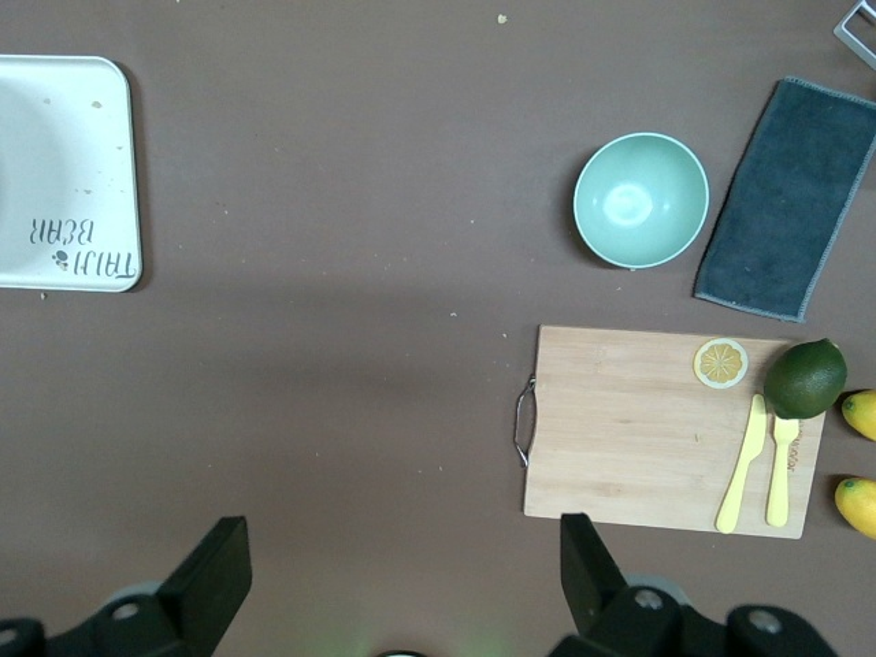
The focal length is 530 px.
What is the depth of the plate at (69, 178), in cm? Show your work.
Actual size ≈ 26.8 cm
Opposite edges: (71, 56), (71, 289)
Size in pixels = 289 - 56 = 233 px
Depth = focal length · actual size / size in pixels = 530 · 26.8 / 233 = 61.0 cm
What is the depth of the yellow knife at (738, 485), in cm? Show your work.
Actual size ≈ 16.6 cm
Opposite edges: (724, 533), (764, 401)
Size in pixels = √((764 - 724)² + (533 - 401)²) = 138 px
Depth = focal length · actual size / size in pixels = 530 · 16.6 / 138 = 63.8 cm
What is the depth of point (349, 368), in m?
0.640
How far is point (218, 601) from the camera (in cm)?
12.8
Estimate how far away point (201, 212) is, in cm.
62.0
